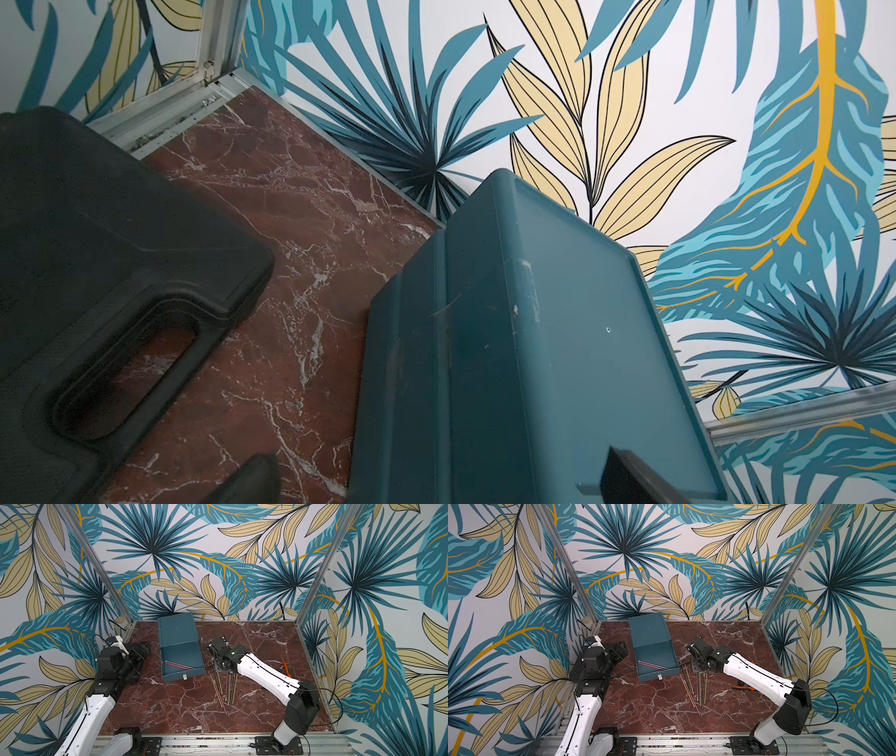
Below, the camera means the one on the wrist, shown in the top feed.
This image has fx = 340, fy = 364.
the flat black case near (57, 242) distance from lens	21.1 cm
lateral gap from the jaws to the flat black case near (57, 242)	23.6 cm to the left
